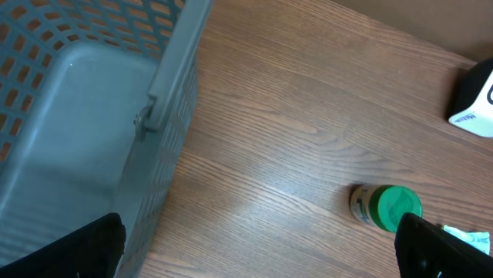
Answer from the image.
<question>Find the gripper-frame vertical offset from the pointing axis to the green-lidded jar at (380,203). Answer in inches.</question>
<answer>It's 4.8 inches down in the gripper's frame.</answer>
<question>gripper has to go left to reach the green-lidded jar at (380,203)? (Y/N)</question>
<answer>N</answer>
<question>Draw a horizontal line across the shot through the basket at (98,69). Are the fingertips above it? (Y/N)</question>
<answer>N.</answer>
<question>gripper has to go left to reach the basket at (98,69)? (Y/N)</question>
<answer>Y</answer>
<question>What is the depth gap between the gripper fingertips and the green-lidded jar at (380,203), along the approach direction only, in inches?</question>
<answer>Close to 6.2 inches.</answer>
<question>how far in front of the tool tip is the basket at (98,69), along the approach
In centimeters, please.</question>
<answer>Still 35.8 centimeters.</answer>
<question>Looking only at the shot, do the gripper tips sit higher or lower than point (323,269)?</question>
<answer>In the shot, the gripper tips appear higher than point (323,269).</answer>
